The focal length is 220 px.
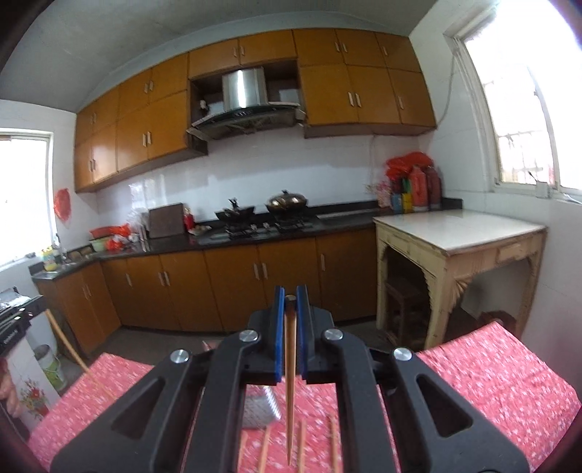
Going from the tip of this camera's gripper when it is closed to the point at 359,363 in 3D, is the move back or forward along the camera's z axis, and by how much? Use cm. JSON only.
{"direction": "back", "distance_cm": 6.9}

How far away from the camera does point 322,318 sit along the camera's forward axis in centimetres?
9.0

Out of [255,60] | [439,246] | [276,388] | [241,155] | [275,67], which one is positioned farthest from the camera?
[241,155]

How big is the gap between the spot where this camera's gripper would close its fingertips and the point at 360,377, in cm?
7.8

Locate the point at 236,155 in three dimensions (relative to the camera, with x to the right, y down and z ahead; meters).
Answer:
(-0.462, -0.703, 1.797)

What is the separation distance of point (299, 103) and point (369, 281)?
58.99 inches

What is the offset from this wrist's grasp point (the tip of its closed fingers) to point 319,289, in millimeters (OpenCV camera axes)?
(192, 307, 1306)

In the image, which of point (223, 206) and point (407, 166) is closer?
point (407, 166)

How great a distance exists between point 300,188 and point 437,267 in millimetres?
1376

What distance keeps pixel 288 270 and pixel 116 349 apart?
1583 millimetres

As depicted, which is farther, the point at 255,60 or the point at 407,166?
the point at 407,166

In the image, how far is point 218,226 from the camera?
1882 mm

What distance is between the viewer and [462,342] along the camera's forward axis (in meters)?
0.393

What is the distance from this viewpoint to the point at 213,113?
171.8cm

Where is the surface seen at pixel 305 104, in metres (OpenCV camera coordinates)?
(0.106, -0.941, 1.387)

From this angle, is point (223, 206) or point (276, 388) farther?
point (223, 206)

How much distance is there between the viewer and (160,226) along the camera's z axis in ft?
6.048

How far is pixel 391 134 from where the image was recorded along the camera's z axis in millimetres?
1707

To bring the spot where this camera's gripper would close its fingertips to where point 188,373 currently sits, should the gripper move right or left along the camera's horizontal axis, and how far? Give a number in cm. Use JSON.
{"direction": "left", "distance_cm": 3.4}

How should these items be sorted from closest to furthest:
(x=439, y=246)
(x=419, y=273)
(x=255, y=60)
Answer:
(x=439, y=246)
(x=419, y=273)
(x=255, y=60)

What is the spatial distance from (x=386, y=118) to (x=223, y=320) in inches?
75.12

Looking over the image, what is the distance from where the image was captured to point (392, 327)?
125.1cm

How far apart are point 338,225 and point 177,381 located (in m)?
1.396

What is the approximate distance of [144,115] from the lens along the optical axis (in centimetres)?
137.1

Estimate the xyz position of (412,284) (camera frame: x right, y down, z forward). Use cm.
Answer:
(66.6, 25.8, 107.2)

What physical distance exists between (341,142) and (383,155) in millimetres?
401

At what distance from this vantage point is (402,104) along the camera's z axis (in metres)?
1.347
